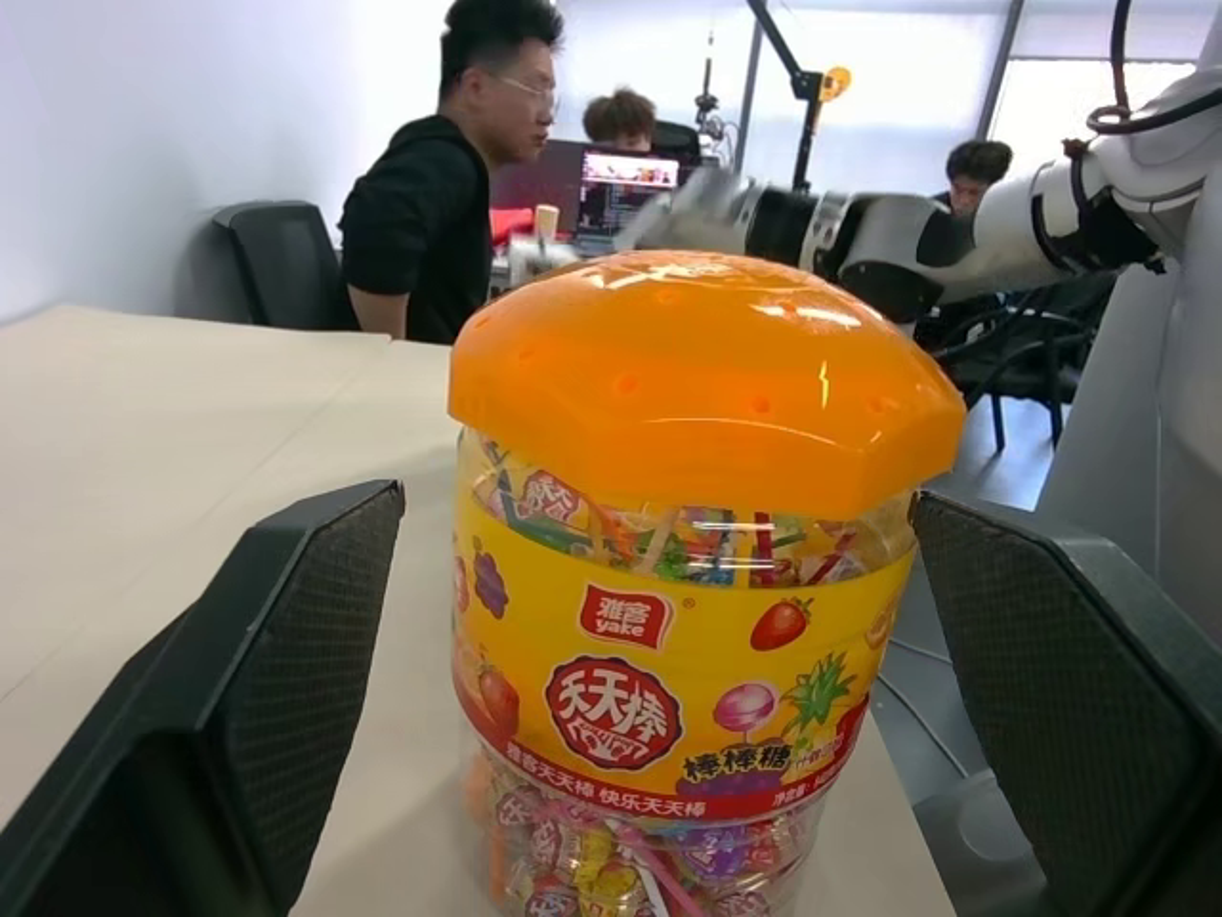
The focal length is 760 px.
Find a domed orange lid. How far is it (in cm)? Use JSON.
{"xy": [703, 362], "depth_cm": 15.7}
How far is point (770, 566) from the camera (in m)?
0.160
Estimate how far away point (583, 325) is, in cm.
17.3
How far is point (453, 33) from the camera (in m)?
1.193
